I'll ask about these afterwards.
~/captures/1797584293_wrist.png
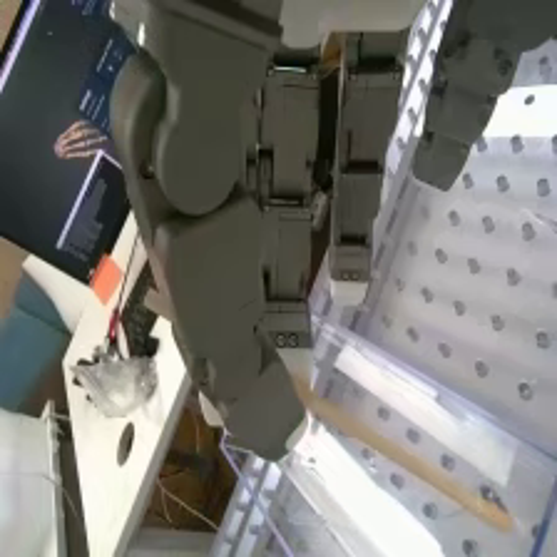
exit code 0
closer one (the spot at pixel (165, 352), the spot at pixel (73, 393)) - The spot at pixel (165, 352)
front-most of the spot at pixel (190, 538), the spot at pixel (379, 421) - The spot at pixel (379, 421)
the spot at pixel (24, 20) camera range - 70.2 cm
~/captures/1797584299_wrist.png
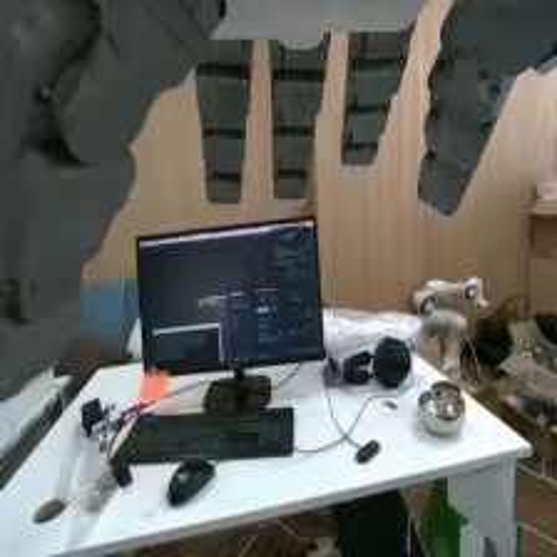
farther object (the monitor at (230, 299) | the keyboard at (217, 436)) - The monitor
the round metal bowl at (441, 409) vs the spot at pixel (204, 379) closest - The round metal bowl at (441, 409)
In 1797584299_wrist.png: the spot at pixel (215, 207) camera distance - 270.1 cm
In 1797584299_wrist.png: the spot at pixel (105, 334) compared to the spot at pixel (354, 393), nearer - The spot at pixel (354, 393)
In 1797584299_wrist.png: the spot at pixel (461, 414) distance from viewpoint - 81.5 cm
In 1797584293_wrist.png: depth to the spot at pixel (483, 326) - 22.0 cm
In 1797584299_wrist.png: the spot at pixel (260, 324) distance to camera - 102.0 cm
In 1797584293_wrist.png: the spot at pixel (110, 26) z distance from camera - 75.6 cm
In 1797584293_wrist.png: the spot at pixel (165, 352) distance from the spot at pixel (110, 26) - 56.5 cm
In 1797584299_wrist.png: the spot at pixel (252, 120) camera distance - 266.0 cm
